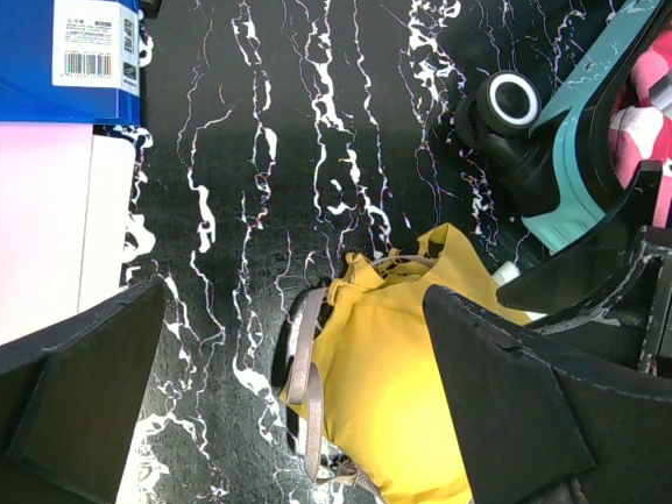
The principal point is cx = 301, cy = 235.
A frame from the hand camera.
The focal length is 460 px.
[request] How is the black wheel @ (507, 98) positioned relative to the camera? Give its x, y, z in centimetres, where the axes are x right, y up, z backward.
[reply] (16.9, 11.3, -37.1)
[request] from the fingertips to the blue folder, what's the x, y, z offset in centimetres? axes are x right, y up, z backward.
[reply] (-18.4, 16.2, -16.3)
